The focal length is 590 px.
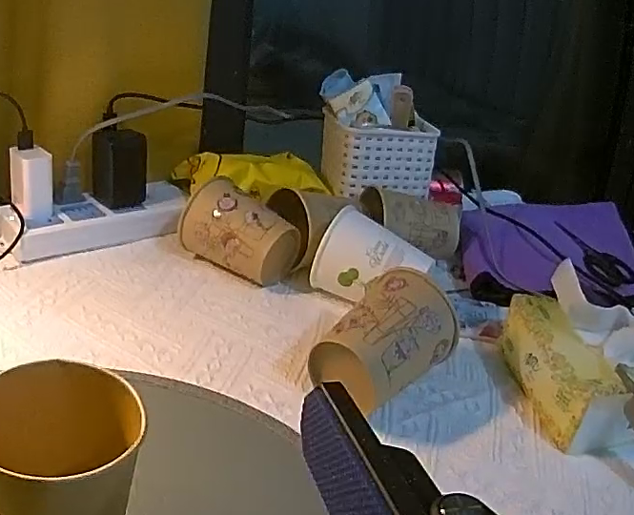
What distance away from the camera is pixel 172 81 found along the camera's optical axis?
51.6cm

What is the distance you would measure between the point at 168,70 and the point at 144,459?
14.18 inches

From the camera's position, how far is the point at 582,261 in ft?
1.730

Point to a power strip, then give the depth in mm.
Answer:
(93, 221), 482 mm

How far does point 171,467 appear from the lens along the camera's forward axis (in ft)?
0.929

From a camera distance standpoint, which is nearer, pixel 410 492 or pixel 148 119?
pixel 410 492

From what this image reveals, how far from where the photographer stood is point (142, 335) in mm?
391

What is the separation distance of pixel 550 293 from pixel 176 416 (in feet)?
1.124

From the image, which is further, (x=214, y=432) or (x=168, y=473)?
(x=214, y=432)

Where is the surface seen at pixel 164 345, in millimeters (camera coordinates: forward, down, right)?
(383, 60, -101)

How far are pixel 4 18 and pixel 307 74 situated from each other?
373 mm

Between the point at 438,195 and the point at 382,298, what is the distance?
0.840 ft

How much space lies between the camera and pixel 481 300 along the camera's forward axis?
0.496 meters

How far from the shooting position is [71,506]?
0.179m

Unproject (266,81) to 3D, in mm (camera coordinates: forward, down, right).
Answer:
(667, -204, -53)

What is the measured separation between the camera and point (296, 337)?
42.1 centimetres

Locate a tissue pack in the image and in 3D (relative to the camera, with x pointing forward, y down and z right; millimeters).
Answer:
(556, 364), at (362, 69, 162)

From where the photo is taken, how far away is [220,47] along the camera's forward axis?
583 mm

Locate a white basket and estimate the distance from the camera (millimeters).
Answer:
[379,154], 545 millimeters

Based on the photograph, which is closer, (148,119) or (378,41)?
(148,119)
